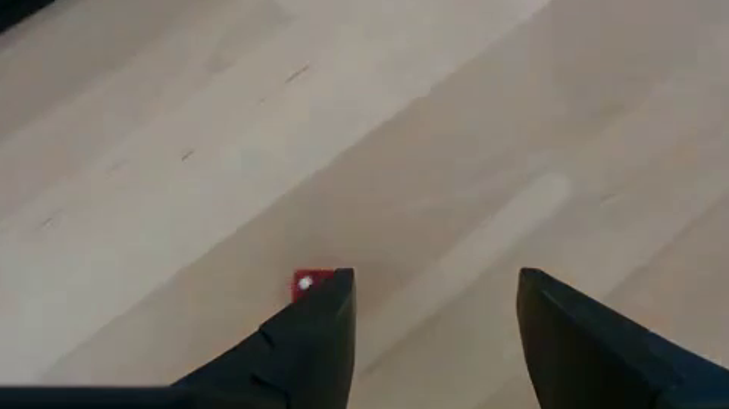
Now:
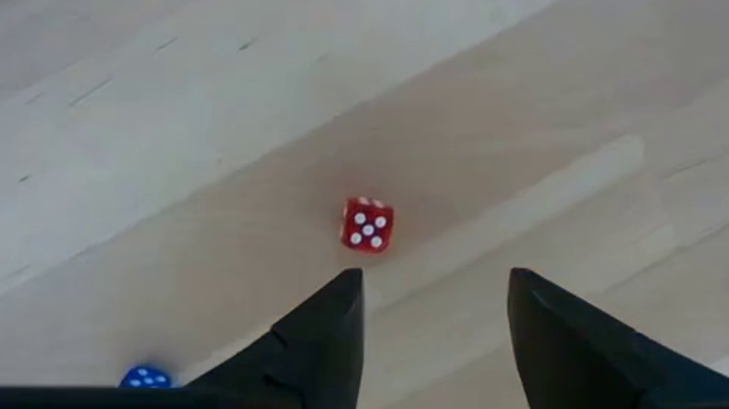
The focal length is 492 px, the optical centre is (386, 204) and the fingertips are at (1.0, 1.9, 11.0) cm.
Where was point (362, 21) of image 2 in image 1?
[290, 115]
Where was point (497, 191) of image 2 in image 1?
[442, 241]
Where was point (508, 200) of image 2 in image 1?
[454, 248]
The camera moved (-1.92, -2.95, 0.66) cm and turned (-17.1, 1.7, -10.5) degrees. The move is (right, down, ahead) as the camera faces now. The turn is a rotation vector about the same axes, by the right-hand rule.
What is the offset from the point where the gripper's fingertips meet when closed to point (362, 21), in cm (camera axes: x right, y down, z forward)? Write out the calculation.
Same point in image 1: (290, 115)
Lens distortion: small
Corrected for the turn = (290, 115) rotated by (17.1, -1.7, 10.5) degrees = (297, -71)
Disparity in y = -71 − 21 = -92 px
Pixels from centre = -71 − 204 = -275 px
Depth = (focal length × move down − pixels from centre × move ahead) / disparity = (492 × (-2.95) − (-275) × 0.66) / (-92) = (-1451.4 − (-181.5)) / (-92) = -1269.9 / (-92) = 13.8 cm
Right of the camera = (x − centre x) × depth / focal length = (362 − 386) × 13.8 / 492 = -0.7 cm
Down from the camera = (y − centre y) × depth / focal length = (21 − 204) × 13.8 / 492 = -5.1 cm
From the fingertips = (right, down, depth) − fingertips = (-0.7, -5.1, 13.8) − (1.0, 1.9, 11.0) = (-1.7, -7.0, 2.8) cm
Between the fingers? no
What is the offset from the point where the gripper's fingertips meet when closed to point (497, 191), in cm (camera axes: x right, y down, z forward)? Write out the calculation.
Same point in image 1: (442, 241)
Lens distortion: small
Corrected for the turn = (442, 241) rotated by (17.1, -1.7, 10.5) degrees = (434, 102)
Disparity in y = 102 − 191 = -89 px
Pixels from centre = 102 − 204 = -102 px
Depth = (focal length × move down − pixels from centre × move ahead) / disparity = (492 × (-2.95) − (-102) × 0.66) / (-89) = (-1451.4 − (-67.32)) / (-89) = -1384.08 / (-89) = 15.6 cm
Right of the camera = (x − centre x) × depth / focal length = (497 − 386) × 15.6 / 492 = 3.5 cm
Down from the camera = (y − centre y) × depth / focal length = (191 − 204) × 15.6 / 492 = -0.4 cm
From the fingertips = (right, down, depth) − fingertips = (3.5, -0.4, 15.6) − (1.0, 1.9, 11.0) = (2.5, -2.3, 4.6) cm
Between the fingers? no
